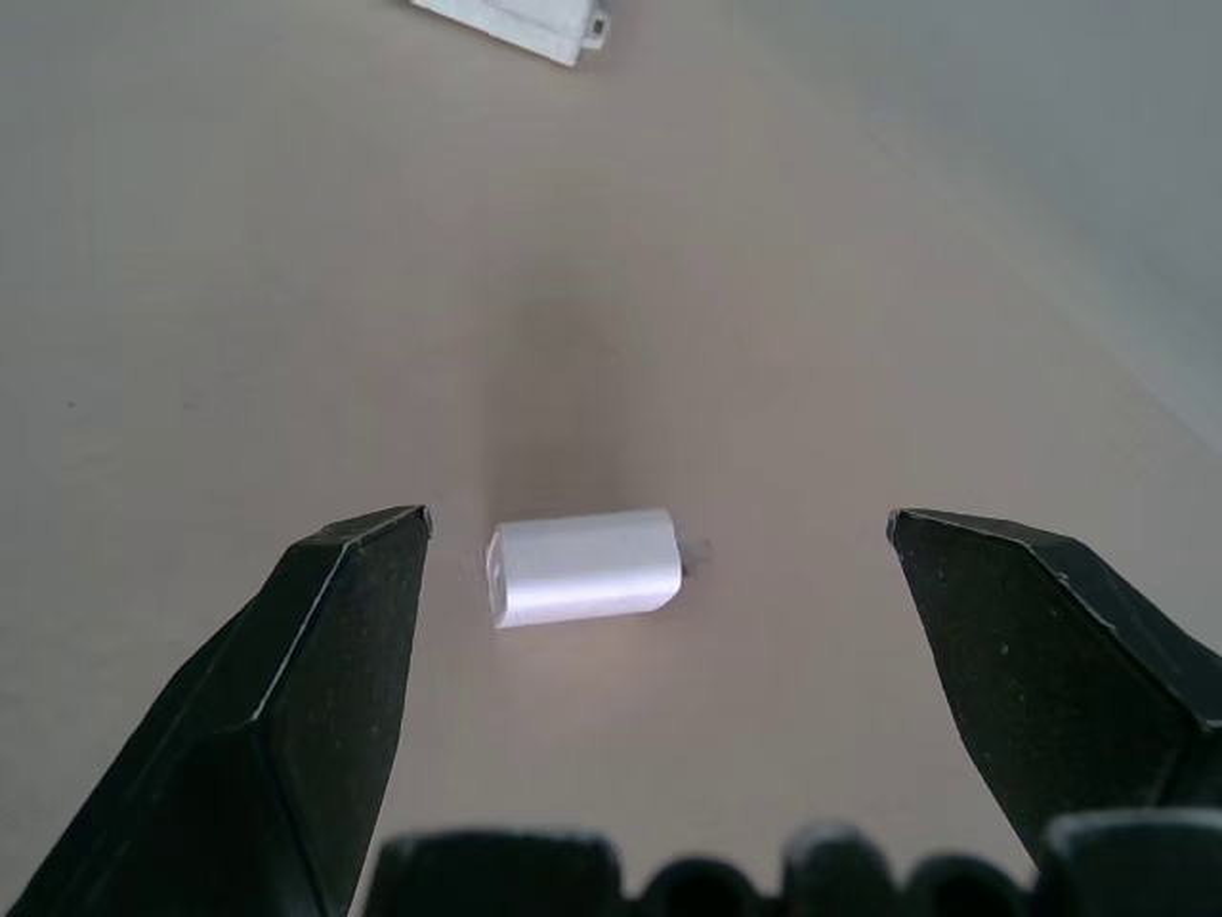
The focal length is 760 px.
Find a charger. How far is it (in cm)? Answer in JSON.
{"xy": [585, 564], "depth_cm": 19.6}
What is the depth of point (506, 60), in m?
0.307
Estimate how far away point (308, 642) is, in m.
0.065
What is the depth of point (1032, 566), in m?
0.073
